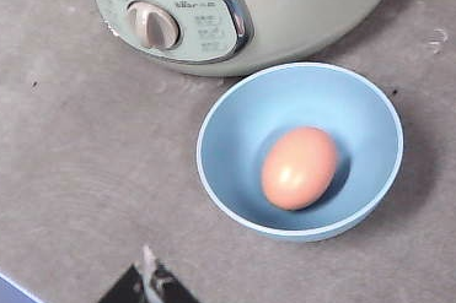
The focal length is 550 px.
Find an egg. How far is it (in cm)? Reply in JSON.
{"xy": [299, 168], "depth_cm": 34.4}
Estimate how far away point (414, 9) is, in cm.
41.7
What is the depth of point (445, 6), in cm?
41.0
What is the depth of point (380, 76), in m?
0.401
